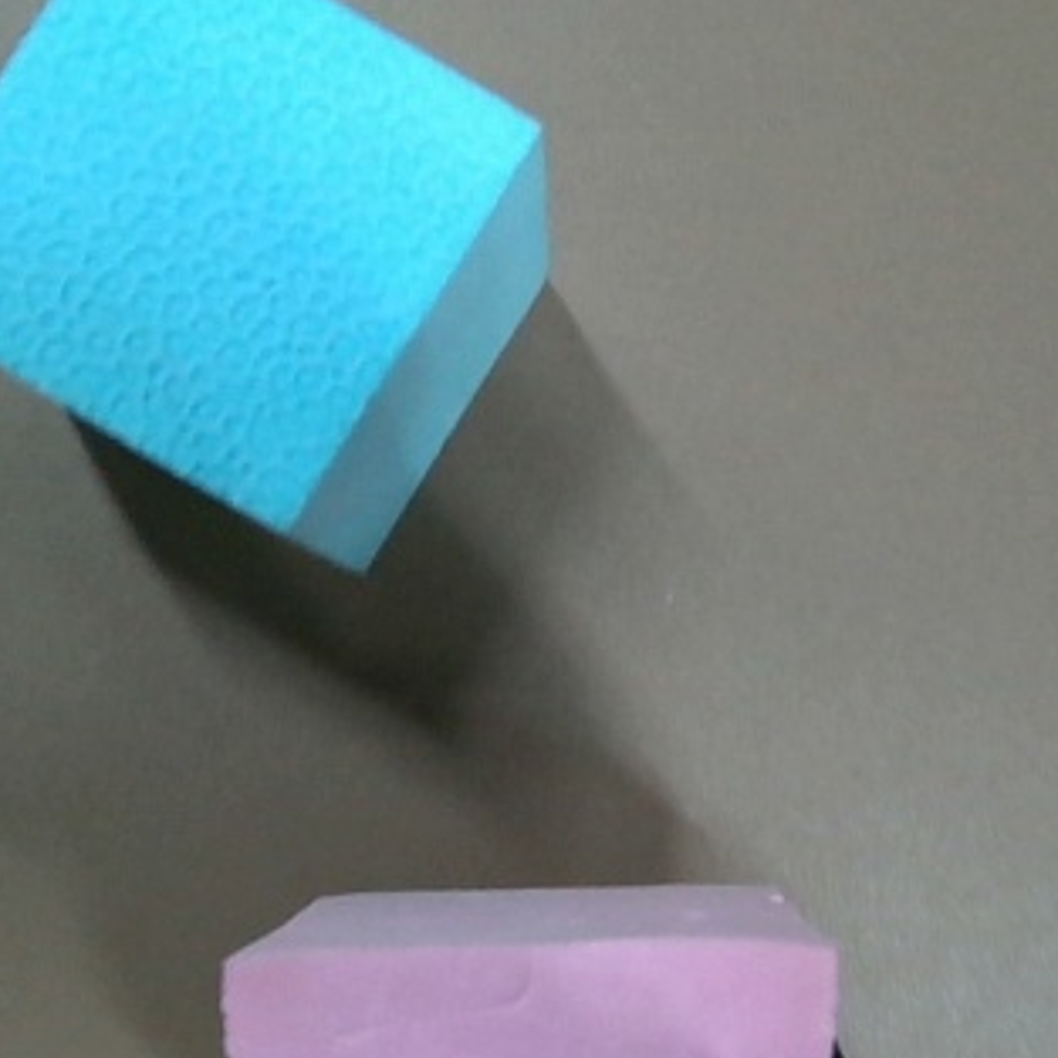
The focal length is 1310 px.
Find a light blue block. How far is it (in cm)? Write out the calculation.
Location: (221, 214)
Endpoints: (113, 431), (364, 18)
Apparent size = √((364 - 113)² + (431 - 18)²) = 483 px
Real size ≈ 5.8 cm
Distance from the camera = focal length × real size / apparent size = 1310 × 5.8 / 483 = 15.7 cm
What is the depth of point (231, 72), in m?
0.16
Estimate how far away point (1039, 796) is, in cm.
21.5
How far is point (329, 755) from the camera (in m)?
0.21
